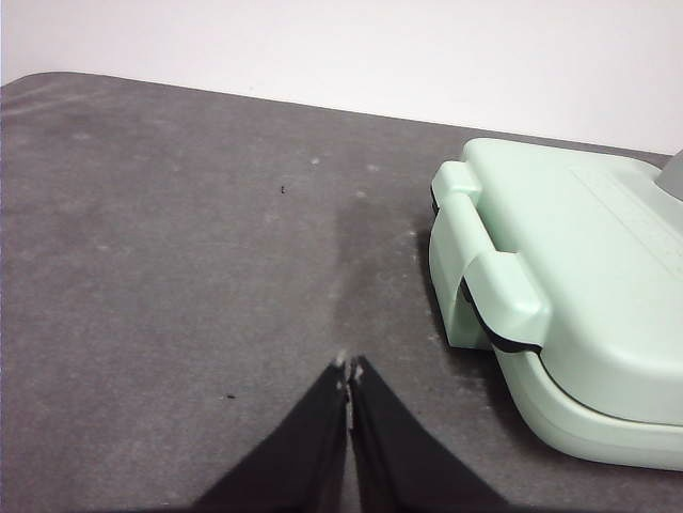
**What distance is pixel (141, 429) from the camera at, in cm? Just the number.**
22.7

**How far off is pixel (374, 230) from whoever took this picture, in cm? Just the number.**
41.4

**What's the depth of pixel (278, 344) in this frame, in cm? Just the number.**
28.5

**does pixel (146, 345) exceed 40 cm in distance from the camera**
nope

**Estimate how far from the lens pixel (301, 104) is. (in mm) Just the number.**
681

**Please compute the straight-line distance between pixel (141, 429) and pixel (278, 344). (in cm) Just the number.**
8.5

